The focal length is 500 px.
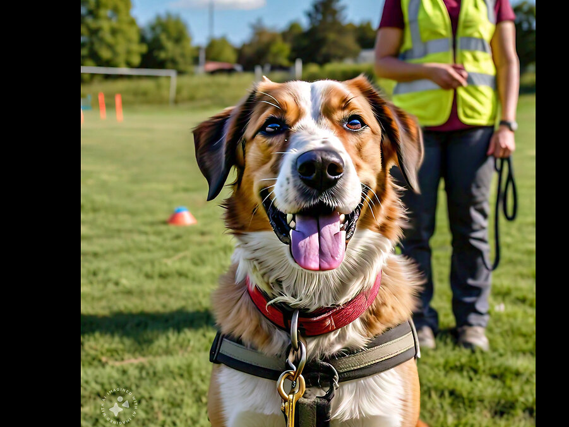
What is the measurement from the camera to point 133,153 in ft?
43.0

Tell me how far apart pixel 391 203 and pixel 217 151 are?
78 cm

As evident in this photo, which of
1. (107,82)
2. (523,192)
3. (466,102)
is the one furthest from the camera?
(107,82)

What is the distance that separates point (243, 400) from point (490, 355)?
2.04 m

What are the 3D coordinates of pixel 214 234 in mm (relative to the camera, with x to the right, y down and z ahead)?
(-861, 253, 6156)

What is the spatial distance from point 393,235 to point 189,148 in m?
0.99

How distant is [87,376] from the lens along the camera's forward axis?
307 cm

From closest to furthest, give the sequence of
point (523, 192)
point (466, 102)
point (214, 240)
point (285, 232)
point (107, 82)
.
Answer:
point (285, 232)
point (466, 102)
point (214, 240)
point (523, 192)
point (107, 82)

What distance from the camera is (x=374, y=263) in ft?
6.71

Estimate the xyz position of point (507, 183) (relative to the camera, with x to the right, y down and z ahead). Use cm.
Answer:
(156, -21, 342)

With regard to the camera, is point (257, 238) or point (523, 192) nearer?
point (257, 238)

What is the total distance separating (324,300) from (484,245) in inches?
76.5

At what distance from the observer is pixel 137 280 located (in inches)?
185

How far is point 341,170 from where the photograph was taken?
5.69ft

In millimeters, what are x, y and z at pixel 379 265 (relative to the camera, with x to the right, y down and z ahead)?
(396, 218, 2056)

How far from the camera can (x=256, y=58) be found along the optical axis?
1745 cm

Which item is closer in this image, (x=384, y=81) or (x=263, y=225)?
(x=263, y=225)

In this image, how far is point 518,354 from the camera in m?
3.26

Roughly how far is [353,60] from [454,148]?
278 cm

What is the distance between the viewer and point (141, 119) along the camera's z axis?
21.6 m

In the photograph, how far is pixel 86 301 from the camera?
13.9 ft

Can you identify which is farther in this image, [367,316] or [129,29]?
[129,29]

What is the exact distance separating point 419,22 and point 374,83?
1185 millimetres
